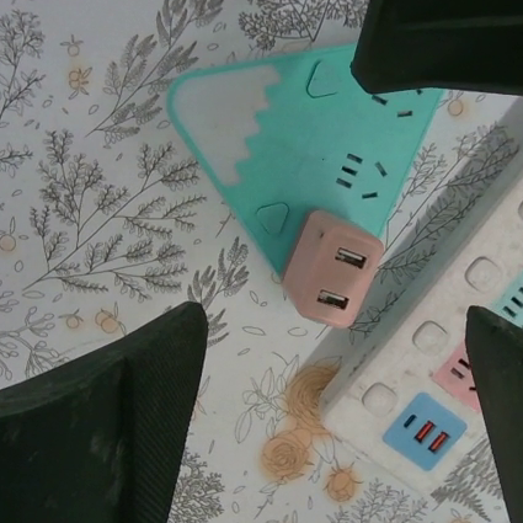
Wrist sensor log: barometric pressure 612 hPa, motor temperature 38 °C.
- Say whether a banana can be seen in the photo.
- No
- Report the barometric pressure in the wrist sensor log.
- The barometric pressure reads 612 hPa.
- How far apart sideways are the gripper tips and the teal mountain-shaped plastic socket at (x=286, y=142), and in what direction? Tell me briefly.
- 2.2 centimeters left, approximately.
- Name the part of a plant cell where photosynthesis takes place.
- The chloroplast
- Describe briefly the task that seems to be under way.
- Handling plugs and power strips
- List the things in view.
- Triangular teal socket, pink USB plug, white power strip, floral-patterned surface, black gripper parts
